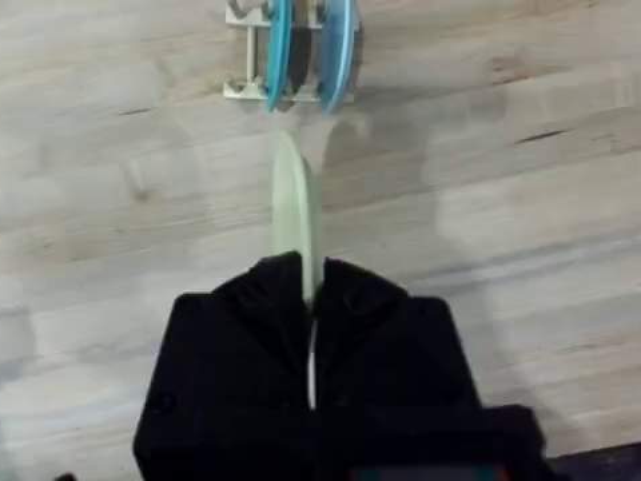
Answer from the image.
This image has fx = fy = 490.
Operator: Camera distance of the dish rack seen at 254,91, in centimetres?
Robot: 46.5
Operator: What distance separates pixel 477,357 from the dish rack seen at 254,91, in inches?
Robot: 14.1
